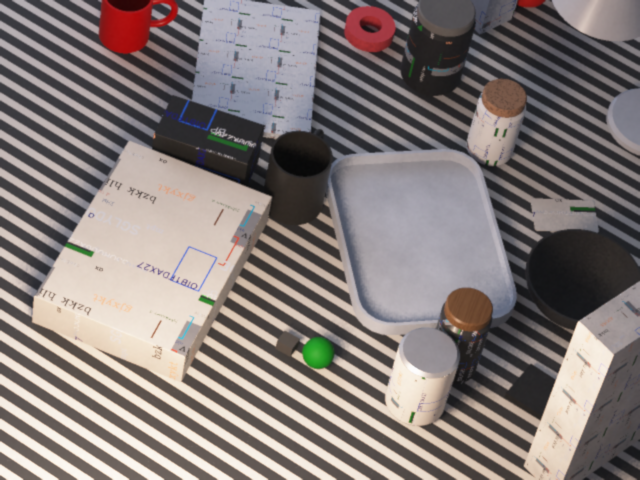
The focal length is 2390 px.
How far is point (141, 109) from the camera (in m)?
3.160
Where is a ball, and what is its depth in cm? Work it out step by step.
Location: (318, 353)
Edges: (302, 353), (334, 353)
Size in pixels = 334 − 302 = 32 px
True size ≈ 3.9 cm
Distance = focal length × true size / size in pixels = 2390 × 3.9 / 32 = 291.3 cm
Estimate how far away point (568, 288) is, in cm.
306.8
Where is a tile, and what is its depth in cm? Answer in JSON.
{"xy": [532, 391], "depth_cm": 295.1}
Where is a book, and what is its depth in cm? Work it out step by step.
Location: (258, 63)
Edges: (197, 61), (314, 76)
Size in pixels = √((314 − 197)² + (76 − 61)²) = 118 px
True size ≈ 15.9 cm
Distance = focal length × true size / size in pixels = 2390 × 15.9 / 118 = 322.0 cm
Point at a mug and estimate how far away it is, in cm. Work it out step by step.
Location: (298, 176)
Edges: (288, 223), (306, 132)
Size in pixels = √((306 − 288)² + (223 − 132)²) = 93 px
True size ≈ 12.0 cm
Distance = focal length × true size / size in pixels = 2390 × 12.0 / 93 = 308.4 cm
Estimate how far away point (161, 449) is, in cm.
283.5
